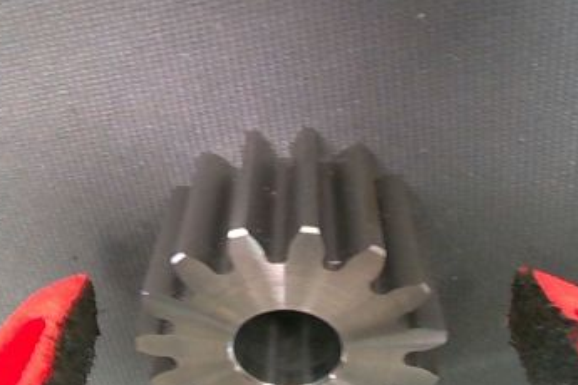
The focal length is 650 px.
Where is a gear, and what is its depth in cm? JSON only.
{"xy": [252, 307], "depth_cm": 8.4}
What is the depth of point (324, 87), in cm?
9.4
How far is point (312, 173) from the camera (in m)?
0.090
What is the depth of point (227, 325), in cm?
8.6
